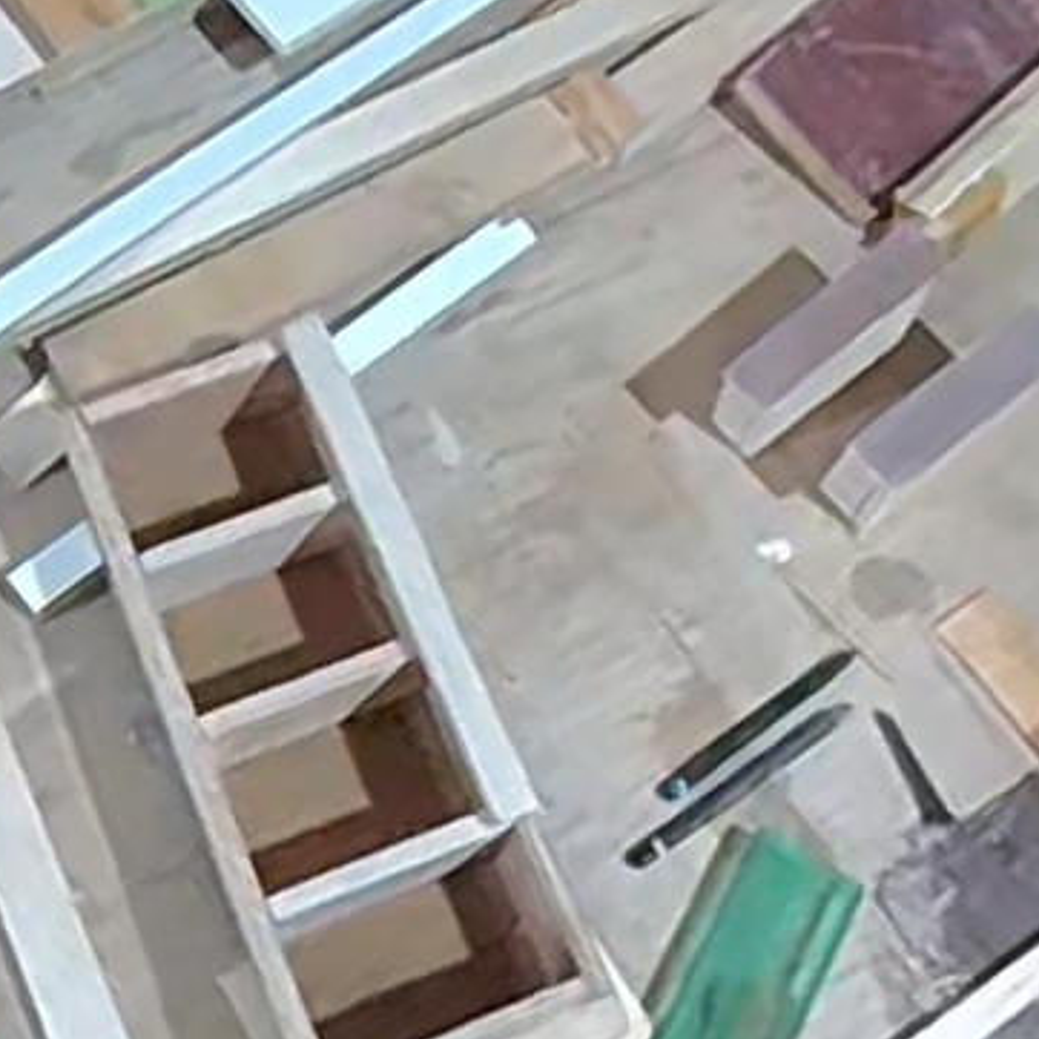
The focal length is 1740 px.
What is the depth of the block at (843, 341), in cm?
74.2
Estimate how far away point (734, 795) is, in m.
0.696
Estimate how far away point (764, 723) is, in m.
0.702
